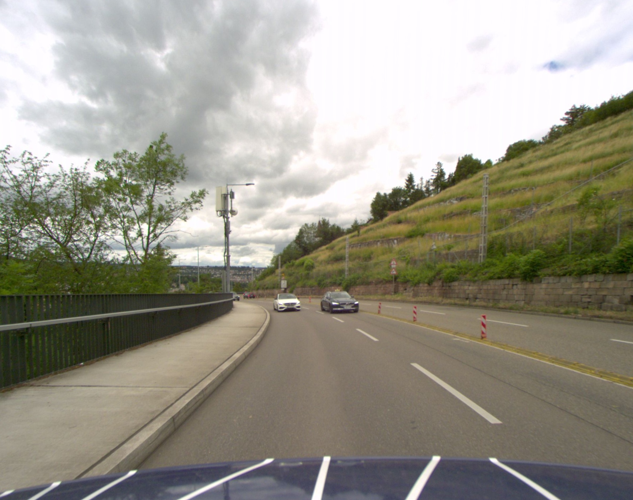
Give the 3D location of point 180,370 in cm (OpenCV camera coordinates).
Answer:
(-265, 235, 616)

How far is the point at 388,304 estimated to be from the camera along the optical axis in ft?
88.1

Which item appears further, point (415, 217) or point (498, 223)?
point (415, 217)

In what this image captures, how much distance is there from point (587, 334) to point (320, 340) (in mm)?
8350

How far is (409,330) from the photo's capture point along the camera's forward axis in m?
11.6

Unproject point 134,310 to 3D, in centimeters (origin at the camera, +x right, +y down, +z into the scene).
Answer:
(-439, 150, 788)

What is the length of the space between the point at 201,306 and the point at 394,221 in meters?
55.7

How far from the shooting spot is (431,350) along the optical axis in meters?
7.89

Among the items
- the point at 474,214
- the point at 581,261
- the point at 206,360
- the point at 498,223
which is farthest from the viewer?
the point at 474,214

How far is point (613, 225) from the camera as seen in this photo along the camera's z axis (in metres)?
15.0

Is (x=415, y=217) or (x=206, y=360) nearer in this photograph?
(x=206, y=360)

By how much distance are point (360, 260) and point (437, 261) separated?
25.7 m

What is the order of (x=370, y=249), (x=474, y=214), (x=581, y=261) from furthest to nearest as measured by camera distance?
(x=370, y=249) > (x=474, y=214) > (x=581, y=261)

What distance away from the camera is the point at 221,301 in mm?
17844

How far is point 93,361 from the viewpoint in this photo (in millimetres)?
6298

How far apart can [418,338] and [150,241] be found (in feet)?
34.5

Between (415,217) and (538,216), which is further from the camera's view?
(415,217)

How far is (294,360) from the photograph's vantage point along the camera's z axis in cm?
771

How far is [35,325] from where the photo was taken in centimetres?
506

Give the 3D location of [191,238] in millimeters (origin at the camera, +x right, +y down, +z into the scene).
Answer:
(-4570, -351, 12267)

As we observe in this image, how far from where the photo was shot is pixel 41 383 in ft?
16.5

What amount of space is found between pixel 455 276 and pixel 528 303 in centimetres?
713

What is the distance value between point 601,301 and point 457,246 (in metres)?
20.6
